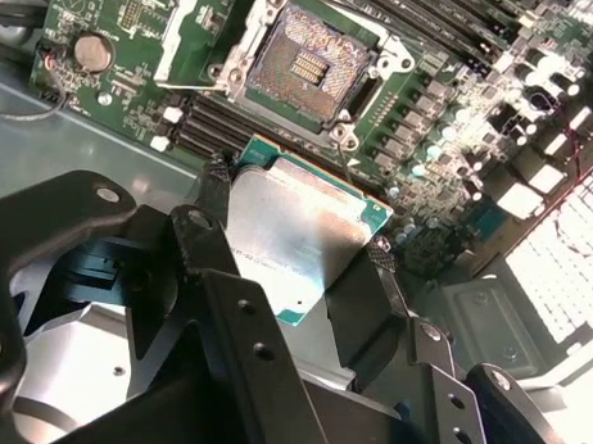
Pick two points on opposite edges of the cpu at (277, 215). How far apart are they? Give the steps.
Actual span: about 4.4 cm
Endpoints: (236, 180), (342, 270)
Span in pixels = sqrt((342 - 236)^2 + (270 - 180)^2) = 139 px
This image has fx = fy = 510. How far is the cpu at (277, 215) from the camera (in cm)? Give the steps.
Depth = focal length * actual span / span in pixels = 510 * 4.4 / 139 = 16.1 cm
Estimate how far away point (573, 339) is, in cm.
25.3
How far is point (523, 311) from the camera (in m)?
0.289
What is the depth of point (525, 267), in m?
0.303
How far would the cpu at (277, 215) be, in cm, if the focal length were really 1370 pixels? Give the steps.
Depth = focal length * actual span / span in pixels = 1370 * 4.4 / 139 = 43.4 cm
